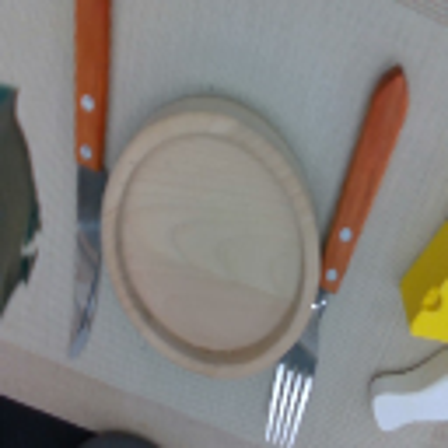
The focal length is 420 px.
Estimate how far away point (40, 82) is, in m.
0.232
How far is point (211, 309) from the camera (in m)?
0.269
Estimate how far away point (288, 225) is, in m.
0.245
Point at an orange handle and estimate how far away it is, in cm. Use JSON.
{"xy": [386, 113], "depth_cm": 20.8}
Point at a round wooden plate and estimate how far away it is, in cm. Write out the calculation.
Pixel: (211, 246)
Edges: (110, 272), (309, 205)
Size in pixels = sqrt((309 - 110)^2 + (272 - 205)^2) = 210 px
Real size ≈ 12.5 cm
Depth = focal length * real size / size in pixels = 420 * 12.5 / 210 = 25.0 cm
